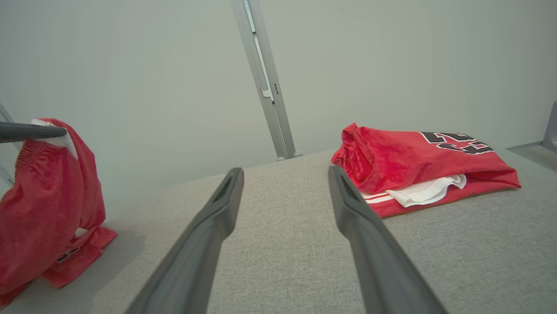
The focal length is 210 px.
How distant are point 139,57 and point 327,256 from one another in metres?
0.82

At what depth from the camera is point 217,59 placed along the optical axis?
0.70m

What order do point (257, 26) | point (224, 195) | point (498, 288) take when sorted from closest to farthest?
point (224, 195) < point (498, 288) < point (257, 26)

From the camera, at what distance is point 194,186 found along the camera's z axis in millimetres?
501

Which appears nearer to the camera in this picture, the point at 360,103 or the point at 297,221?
the point at 297,221

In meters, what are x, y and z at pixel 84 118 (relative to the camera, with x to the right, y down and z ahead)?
(-0.747, -0.143, 0.798)

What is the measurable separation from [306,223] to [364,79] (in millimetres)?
585

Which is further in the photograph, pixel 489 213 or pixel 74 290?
pixel 74 290

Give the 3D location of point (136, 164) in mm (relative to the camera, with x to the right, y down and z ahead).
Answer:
(-584, 36, 871)

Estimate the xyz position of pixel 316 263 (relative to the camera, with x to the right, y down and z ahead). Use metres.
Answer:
(0.042, 0.121, 0.242)

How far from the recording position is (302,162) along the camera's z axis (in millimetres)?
474

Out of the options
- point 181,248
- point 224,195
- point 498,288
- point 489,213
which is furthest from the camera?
point 489,213

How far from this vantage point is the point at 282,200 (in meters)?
0.35

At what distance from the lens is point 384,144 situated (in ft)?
1.11

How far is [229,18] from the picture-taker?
64.6 centimetres

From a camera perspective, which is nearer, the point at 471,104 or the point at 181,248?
the point at 181,248

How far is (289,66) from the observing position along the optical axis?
69.9cm

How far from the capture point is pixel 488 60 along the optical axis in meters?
0.66

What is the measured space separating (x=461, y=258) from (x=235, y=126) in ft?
2.31

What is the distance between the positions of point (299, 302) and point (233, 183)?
182 mm

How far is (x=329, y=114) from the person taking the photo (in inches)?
29.84

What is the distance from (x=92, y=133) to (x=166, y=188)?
564mm

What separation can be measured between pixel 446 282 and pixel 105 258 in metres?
0.47
